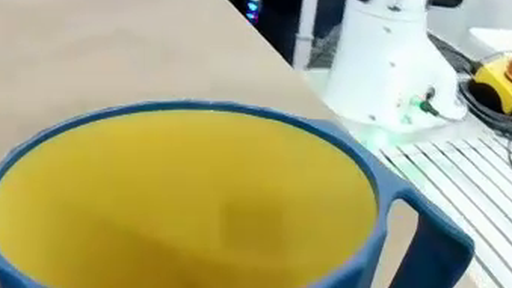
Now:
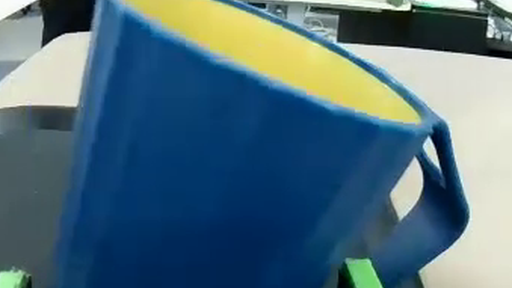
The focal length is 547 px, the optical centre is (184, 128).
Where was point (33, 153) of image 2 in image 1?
out of view
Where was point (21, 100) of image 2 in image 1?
out of view
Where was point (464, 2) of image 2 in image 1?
out of view
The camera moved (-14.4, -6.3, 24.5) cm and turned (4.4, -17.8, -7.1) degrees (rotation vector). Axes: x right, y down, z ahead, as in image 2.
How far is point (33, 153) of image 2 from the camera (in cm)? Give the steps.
Match in image 1: out of view, so can't triangulate
Depth ≈ 32.8 cm
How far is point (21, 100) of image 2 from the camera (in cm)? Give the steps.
Match in image 1: out of view, so can't triangulate
Depth ≈ 41.4 cm
